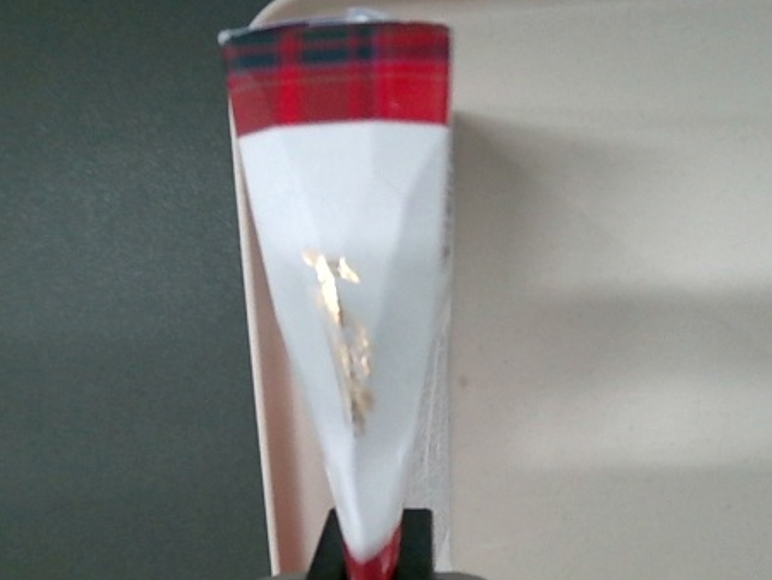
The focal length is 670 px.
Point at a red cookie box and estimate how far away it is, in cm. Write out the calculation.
Location: (352, 301)
Opposite edges: (337, 21), (337, 513)
Span in pixels = 513 - 21 = 492 px
Actual span ≈ 8.7 cm
Depth = focal length × actual span / span in pixels = 670 × 8.7 / 492 = 11.8 cm
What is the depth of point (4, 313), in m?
0.23
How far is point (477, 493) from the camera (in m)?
0.23
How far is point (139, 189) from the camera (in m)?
0.22
